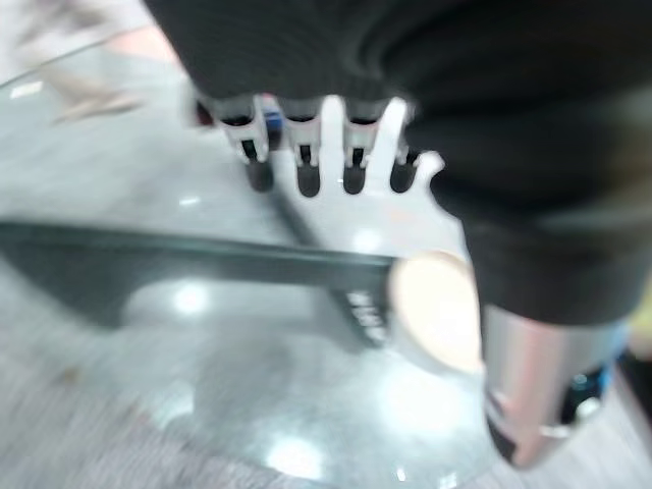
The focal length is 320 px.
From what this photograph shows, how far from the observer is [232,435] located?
0.649m

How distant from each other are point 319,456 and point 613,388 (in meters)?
1.132

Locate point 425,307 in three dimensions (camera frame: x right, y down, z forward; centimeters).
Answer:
(13.8, 6.6, 47.8)

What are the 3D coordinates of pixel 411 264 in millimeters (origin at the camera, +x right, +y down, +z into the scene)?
(121, 1, 496)

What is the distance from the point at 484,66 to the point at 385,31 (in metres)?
0.016

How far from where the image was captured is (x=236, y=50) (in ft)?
0.185

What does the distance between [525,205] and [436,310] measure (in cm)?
45.8

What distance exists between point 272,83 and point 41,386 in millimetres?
791

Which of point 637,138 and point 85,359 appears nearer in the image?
point 637,138

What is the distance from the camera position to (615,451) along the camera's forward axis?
100.0cm

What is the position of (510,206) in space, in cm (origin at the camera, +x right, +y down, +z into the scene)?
(2.9, -0.9, 5.2)

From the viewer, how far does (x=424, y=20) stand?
4.5 cm

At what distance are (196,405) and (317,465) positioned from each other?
28.4 cm

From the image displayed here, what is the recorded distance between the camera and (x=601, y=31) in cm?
4.1

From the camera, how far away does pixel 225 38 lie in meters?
0.053

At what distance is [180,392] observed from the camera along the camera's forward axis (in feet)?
2.153

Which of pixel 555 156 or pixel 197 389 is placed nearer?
pixel 555 156

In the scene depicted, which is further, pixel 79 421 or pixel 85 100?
pixel 79 421

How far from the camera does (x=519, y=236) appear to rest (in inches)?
2.06

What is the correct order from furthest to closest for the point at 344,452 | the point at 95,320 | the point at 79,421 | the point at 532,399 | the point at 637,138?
the point at 344,452 → the point at 79,421 → the point at 95,320 → the point at 532,399 → the point at 637,138

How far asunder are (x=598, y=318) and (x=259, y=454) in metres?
0.734

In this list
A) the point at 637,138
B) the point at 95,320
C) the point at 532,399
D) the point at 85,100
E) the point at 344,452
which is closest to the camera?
the point at 637,138

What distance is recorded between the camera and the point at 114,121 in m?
0.463
